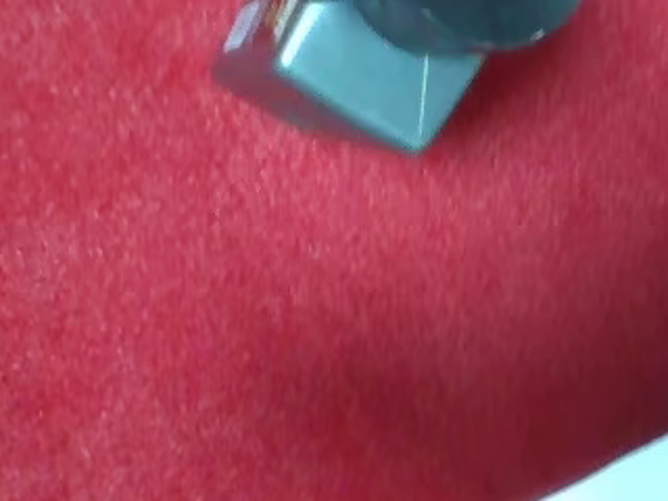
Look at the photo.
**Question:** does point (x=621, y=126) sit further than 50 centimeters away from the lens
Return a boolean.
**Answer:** False

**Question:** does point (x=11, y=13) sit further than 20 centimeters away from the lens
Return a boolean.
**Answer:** True

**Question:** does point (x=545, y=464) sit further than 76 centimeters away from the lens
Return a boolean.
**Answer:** False

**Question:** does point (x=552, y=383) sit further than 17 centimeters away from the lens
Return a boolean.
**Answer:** True

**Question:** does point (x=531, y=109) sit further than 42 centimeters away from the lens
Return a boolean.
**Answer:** False

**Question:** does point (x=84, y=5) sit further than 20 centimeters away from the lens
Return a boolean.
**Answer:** True

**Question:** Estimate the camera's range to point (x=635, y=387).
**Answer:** Around 35.2 centimeters

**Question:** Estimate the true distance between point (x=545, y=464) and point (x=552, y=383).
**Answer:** Around 2.2 centimeters

